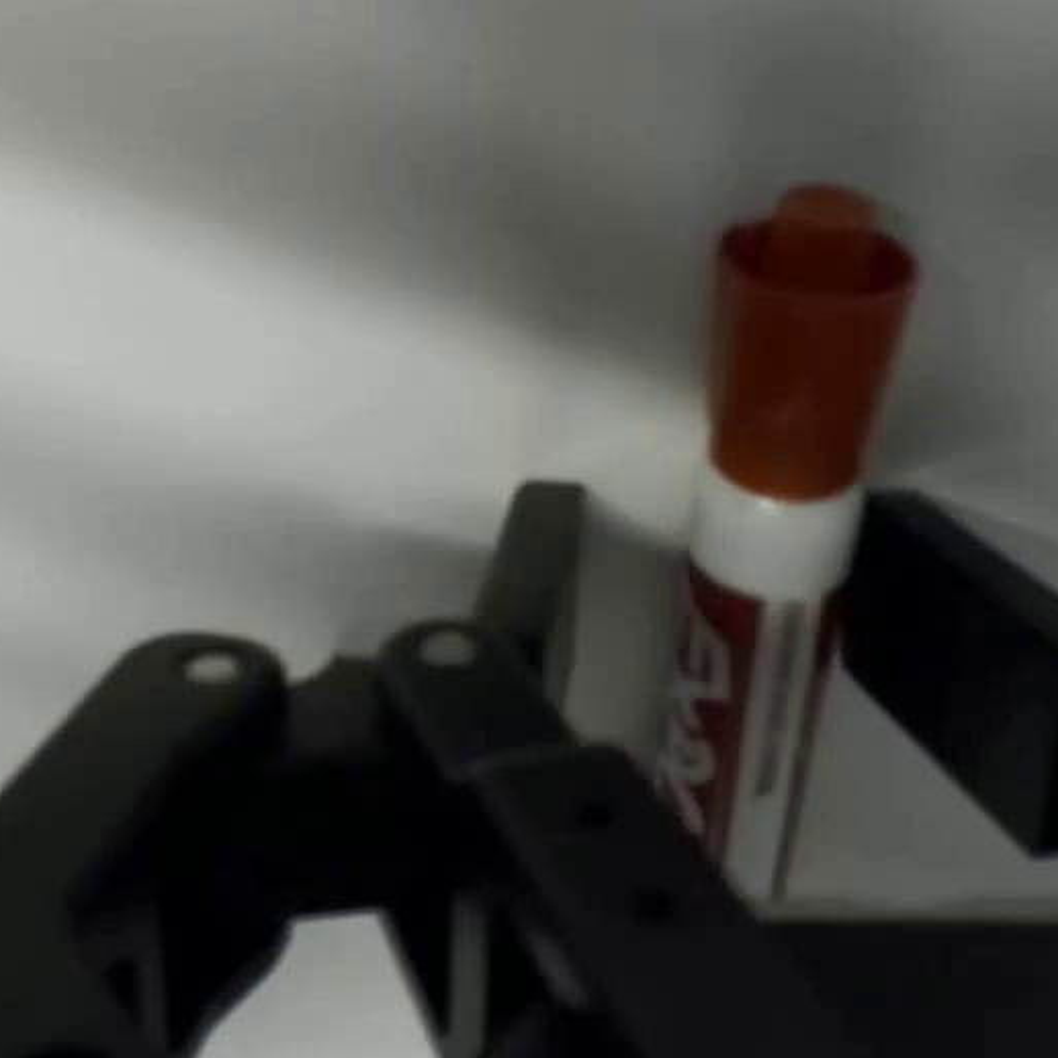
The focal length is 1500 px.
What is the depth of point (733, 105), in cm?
13.8
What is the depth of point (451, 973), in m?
0.107
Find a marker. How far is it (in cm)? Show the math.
Position in the image: (813, 267)
Edges: (692, 520), (851, 554)
Span in pixels = sqrt((851 - 692)^2 + (554 - 520)^2) = 163 px
Actual span ≈ 1.6 cm
Distance = focal length * actual span / span in pixels = 1500 * 1.6 / 163 = 14.7 cm
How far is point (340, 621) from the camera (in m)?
0.173
